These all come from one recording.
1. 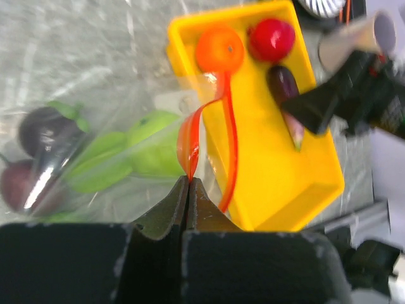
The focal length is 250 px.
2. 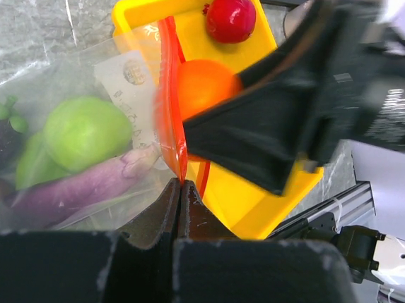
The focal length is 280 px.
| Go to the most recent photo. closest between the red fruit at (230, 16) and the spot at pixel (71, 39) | the spot at pixel (71, 39) |
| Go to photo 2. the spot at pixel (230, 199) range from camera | 18.2 inches |
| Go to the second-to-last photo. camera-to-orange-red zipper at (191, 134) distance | 5.6 inches |
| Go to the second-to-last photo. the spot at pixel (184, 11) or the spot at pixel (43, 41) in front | the spot at pixel (43, 41) |
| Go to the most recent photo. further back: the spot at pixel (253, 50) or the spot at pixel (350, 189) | the spot at pixel (350, 189) |
